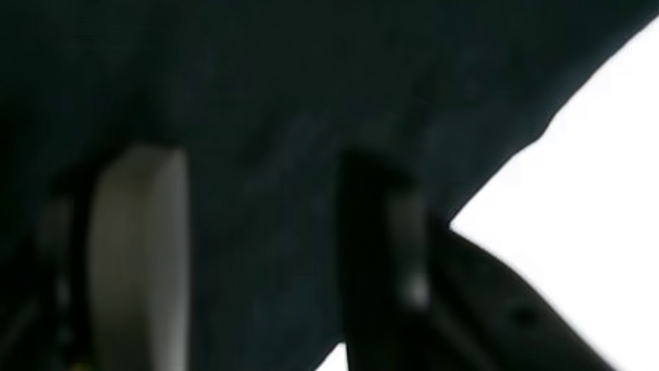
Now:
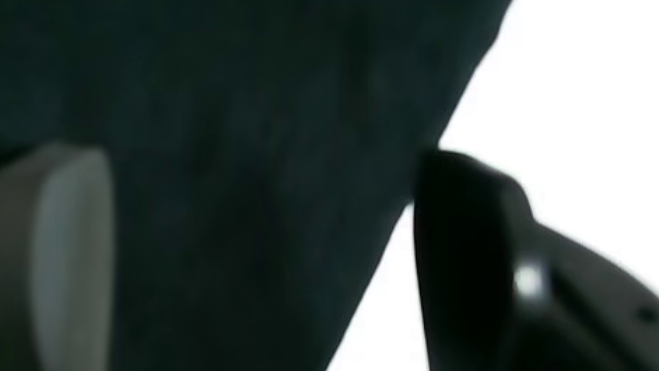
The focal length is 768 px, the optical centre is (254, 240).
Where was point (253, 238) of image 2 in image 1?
[275, 245]
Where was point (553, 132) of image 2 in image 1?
[555, 229]
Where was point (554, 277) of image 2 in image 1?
on the gripper
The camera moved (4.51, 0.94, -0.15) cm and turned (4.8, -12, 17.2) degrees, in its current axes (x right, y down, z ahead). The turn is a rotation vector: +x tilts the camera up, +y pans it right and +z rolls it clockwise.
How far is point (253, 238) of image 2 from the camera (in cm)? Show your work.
In image 1: (275, 245)
Lens distortion: small
With the camera's turn undone = (275, 245) rotated by (-4.8, 12, -17.2) degrees = (448, 279)
Parallax in x = 448 − 253 = 195 px
Pixels from centre = 448 − 254 = 194 px
Depth = (focal length × move right − pixels from centre × move ahead) ÷ parallax = (768 × 4.51 − 194 × (-0.15)) ÷ 195 = (3463.68 − (-29.1)) ÷ 195 = 3492.78 ÷ 195 = 17.9 cm
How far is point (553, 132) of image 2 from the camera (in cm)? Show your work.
In image 1: (555, 229)
Lens distortion: small
With the camera's turn undone = (555, 229) rotated by (-4.8, 12, -17.2) degrees = (747, 171)
Parallax in x = 747 − 553 = 194 px
Pixels from centre = 747 − 254 = 493 px
Depth = (focal length × move right − pixels from centre × move ahead) ÷ parallax = (768 × 4.51 − 493 × (-0.15)) ÷ 194 = (3463.68 − (-73.95)) ÷ 194 = 3537.63 ÷ 194 = 18.2 cm
